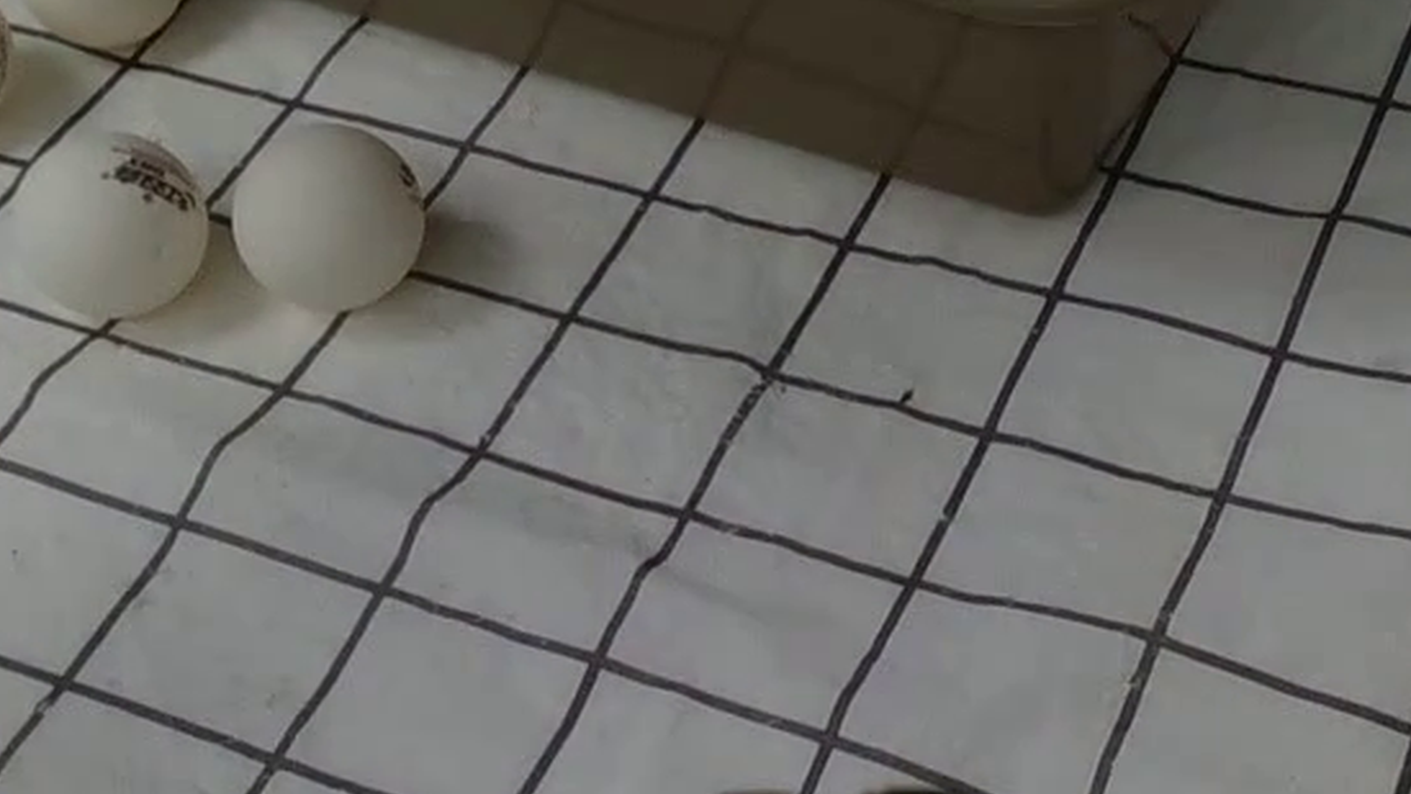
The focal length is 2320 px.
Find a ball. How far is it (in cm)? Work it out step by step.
Location: (325, 204)
Edge pixels: (262, 151), (394, 284)
Size in the image = sqrt((394 - 262)^2 + (284 - 151)^2) = 187 px
True size: about 4.0 cm
Distance = focal length * true size / size in the image = 2320 * 4.0 / 187 = 49.6 cm
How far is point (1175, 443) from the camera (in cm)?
46.8
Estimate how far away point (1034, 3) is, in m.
0.426
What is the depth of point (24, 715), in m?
0.455
